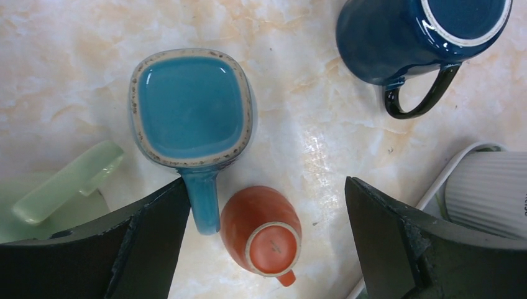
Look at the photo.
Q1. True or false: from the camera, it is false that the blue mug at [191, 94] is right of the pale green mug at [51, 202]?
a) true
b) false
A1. b)

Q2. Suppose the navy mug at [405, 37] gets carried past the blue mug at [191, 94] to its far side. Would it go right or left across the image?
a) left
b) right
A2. a)

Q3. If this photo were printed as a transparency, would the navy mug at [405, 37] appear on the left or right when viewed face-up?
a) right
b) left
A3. a)

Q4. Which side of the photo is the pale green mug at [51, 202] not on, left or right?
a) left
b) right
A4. b)

